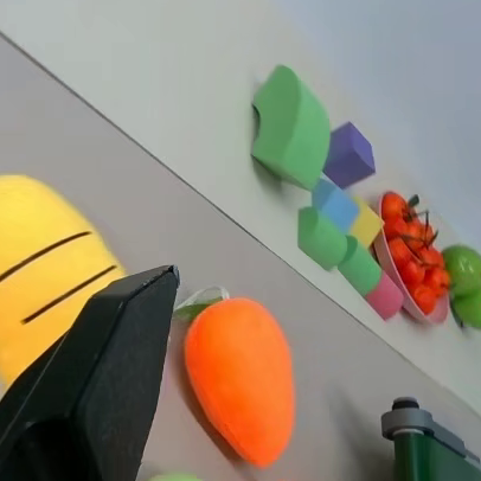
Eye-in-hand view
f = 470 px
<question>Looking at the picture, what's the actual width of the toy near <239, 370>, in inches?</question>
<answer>2.3 inches wide.</answer>
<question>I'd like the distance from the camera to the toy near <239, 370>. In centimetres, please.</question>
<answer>25.9 centimetres, roughly.</answer>
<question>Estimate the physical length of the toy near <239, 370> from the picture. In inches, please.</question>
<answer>Probably 3.9 inches.</answer>
